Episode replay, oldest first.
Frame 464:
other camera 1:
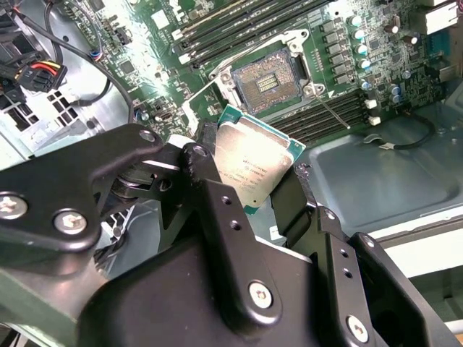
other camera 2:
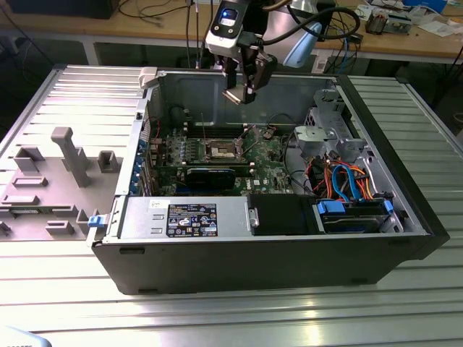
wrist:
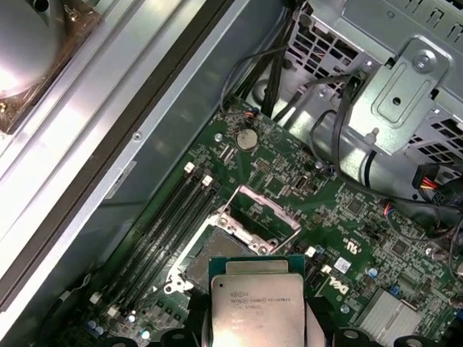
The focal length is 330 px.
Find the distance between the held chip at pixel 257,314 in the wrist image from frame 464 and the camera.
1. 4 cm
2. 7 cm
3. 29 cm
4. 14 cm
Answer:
4. 14 cm
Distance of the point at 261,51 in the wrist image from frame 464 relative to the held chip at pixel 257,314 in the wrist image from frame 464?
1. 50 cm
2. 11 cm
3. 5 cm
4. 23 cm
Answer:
4. 23 cm
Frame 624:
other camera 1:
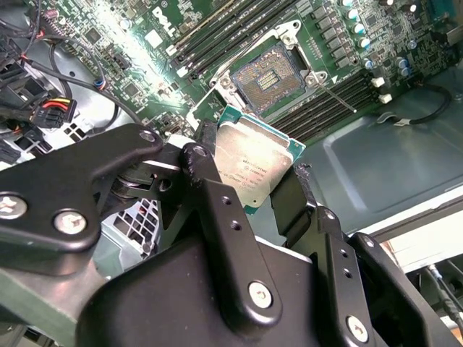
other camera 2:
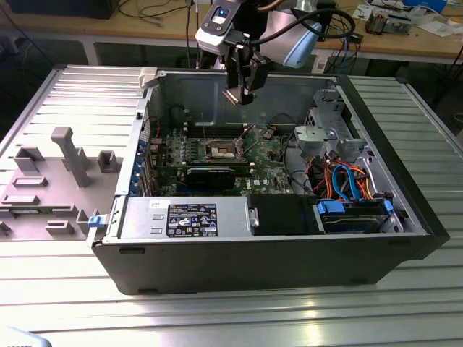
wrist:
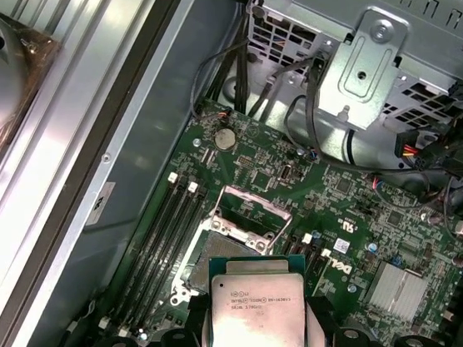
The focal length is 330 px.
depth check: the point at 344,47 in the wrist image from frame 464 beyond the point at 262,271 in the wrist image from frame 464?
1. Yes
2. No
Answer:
1. Yes
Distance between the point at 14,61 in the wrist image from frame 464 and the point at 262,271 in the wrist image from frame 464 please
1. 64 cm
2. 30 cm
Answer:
2. 30 cm
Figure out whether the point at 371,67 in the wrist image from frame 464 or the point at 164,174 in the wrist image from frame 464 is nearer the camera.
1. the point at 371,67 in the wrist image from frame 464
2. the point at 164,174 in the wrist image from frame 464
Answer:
1. the point at 371,67 in the wrist image from frame 464
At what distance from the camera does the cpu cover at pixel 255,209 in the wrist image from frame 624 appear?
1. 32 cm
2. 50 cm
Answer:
1. 32 cm
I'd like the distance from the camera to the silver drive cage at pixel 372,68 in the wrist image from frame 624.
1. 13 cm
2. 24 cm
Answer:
2. 24 cm
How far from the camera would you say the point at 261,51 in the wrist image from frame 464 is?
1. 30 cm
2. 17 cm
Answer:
1. 30 cm
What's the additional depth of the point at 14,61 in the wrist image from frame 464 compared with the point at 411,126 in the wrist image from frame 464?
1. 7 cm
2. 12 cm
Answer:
1. 7 cm
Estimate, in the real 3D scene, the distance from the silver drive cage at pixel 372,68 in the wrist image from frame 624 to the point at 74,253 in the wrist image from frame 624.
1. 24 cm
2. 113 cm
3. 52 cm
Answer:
1. 24 cm
